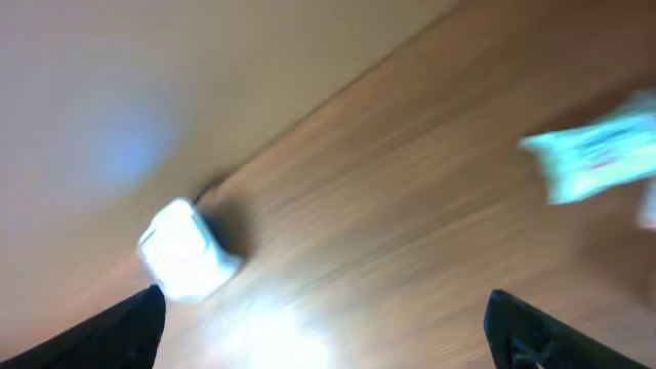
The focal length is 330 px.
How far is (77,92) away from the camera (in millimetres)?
320

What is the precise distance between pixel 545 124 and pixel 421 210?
0.17 metres

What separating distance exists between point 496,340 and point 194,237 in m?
0.45

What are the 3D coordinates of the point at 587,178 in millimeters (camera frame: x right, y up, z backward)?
(271, 5, -338)

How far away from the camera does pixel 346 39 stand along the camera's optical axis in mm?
425

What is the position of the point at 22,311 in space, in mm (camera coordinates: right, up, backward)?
(-597, -252, -650)

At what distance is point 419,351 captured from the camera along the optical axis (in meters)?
0.39

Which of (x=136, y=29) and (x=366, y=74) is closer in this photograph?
(x=136, y=29)

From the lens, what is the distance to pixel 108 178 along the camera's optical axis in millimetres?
444

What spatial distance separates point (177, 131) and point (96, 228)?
0.797ft

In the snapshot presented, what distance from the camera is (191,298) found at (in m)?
0.55

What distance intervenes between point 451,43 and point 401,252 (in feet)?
0.95

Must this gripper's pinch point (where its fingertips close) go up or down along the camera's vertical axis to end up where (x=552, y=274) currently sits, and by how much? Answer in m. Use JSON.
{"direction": "down", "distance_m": 0.062}

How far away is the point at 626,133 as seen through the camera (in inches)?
12.59

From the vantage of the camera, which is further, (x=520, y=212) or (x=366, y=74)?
(x=366, y=74)

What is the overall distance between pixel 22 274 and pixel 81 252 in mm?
87

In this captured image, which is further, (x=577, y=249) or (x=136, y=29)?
(x=577, y=249)

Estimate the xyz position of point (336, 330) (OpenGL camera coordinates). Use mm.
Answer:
(16, -193, -436)

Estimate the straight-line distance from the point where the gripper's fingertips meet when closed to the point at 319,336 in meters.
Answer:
0.39

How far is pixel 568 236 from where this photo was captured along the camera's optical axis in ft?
1.16

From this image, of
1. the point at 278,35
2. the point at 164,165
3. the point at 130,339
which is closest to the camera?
the point at 130,339

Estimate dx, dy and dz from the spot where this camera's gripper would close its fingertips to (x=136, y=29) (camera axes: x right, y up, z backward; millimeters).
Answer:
(-168, 173, -200)

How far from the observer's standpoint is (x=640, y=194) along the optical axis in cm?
33.5

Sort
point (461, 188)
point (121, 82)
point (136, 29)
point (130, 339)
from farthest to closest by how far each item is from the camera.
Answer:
point (461, 188) > point (121, 82) > point (136, 29) > point (130, 339)

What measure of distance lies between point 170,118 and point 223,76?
8.6 cm

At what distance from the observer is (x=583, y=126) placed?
1.204ft

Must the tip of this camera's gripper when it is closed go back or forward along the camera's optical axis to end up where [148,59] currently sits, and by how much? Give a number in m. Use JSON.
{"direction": "forward", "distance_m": 0.231}
